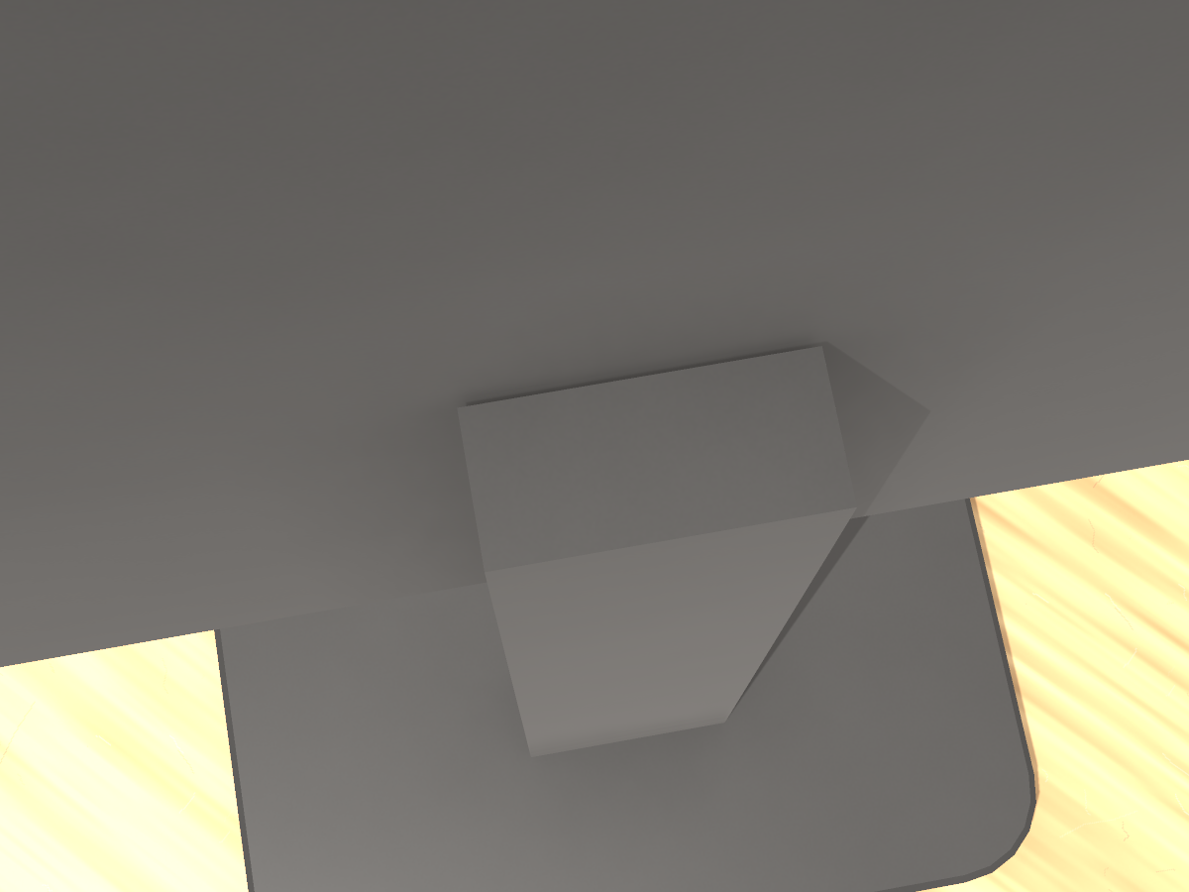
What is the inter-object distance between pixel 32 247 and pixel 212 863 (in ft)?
1.207

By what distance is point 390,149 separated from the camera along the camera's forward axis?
0.651 ft

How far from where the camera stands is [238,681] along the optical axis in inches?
21.53

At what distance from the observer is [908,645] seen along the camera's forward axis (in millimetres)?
551

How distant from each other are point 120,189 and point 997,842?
1.311 ft

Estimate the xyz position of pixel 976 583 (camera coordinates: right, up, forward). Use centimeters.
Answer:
(10.9, -3.9, 55.5)

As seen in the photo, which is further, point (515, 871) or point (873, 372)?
point (515, 871)

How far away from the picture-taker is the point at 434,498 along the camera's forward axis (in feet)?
1.129

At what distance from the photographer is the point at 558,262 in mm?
239

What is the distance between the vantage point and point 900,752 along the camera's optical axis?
54.3cm

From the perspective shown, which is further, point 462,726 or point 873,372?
point 462,726

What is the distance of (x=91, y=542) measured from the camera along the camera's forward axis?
1.087ft

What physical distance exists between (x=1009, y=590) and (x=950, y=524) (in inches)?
1.06

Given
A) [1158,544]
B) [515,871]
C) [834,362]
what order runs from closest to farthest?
[834,362], [515,871], [1158,544]

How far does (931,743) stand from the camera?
54.4 centimetres

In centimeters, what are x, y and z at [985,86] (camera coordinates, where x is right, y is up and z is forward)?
(4.2, 3.9, 21.0)

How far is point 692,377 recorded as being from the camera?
28.9cm

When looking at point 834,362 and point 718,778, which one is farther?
point 718,778

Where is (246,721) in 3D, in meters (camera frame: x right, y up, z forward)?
(-0.097, -0.077, 0.544)

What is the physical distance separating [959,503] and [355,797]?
0.626ft

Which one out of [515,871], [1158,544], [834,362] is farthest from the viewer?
[1158,544]

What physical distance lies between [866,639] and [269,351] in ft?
1.078

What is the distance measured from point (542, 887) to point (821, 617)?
0.356 feet
